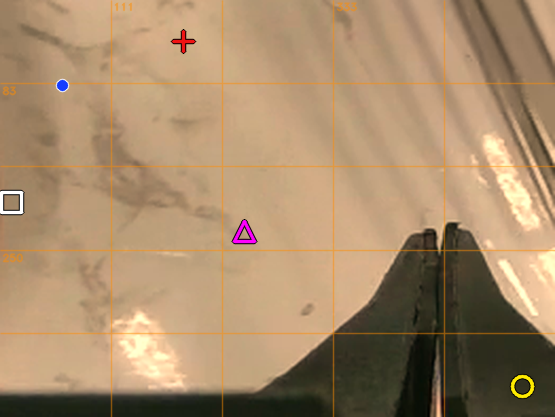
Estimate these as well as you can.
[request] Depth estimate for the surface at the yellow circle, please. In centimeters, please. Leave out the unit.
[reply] 7.8
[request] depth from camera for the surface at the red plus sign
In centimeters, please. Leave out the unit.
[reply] 23.4
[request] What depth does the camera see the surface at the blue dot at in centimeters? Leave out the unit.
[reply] 23.5
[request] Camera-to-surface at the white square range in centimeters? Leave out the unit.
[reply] 23.8
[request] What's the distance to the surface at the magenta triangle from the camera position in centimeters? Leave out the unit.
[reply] 24.0
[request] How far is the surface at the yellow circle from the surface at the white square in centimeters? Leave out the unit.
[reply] 18.6
